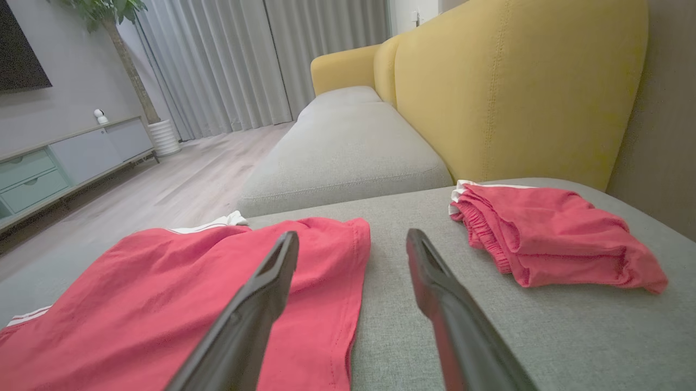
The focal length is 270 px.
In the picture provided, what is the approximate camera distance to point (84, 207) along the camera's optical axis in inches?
78.40

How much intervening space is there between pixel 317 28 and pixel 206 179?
2.48m

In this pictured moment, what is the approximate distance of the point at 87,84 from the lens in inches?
97.30

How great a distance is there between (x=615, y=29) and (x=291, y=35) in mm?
3639

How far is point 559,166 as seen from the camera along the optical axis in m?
0.53

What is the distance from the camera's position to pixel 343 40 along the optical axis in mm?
3308

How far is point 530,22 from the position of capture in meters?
0.43

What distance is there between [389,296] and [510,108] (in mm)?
450

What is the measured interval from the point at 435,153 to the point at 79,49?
357.5 centimetres

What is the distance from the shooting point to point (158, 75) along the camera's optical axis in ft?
11.23

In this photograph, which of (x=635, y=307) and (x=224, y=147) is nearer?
(x=635, y=307)

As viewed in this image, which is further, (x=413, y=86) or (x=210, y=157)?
(x=210, y=157)

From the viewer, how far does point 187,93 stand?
11.719 feet

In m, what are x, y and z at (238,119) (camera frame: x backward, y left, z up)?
(-3.751, 1.544, 1.376)

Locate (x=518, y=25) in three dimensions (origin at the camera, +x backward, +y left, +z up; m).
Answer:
(-0.435, -0.287, 0.323)

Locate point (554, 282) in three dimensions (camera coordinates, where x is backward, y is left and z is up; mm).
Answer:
(-225, -178, -57)

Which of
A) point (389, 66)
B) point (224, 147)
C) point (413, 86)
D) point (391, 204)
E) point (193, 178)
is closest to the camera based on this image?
point (391, 204)

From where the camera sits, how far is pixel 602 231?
0.25m

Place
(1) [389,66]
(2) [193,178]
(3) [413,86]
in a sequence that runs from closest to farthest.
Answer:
(3) [413,86] → (1) [389,66] → (2) [193,178]

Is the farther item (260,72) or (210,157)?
(260,72)

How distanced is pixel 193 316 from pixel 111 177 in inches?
133.70

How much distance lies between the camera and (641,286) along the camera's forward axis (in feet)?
0.68

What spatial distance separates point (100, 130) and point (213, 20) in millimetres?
1968
